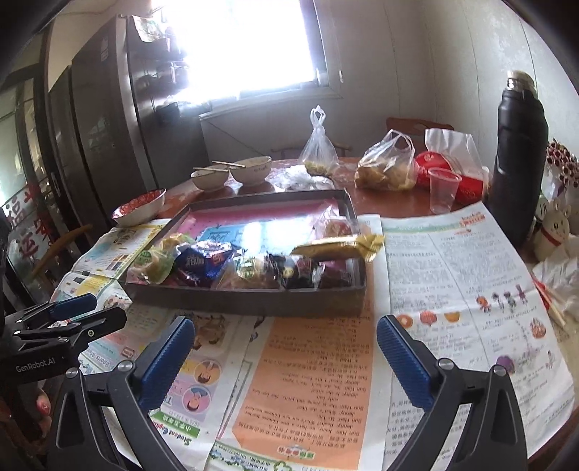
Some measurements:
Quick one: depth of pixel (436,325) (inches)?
Somewhere near 6.8 in.
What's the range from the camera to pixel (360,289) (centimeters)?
Roughly 17.8 cm.
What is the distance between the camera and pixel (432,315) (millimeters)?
183 mm, roughly.
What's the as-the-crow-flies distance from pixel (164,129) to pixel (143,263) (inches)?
Around 41.0 in, point to point.
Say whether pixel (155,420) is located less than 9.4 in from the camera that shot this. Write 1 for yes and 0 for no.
1
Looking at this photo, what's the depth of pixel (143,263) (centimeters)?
It's about 22.4 cm away.
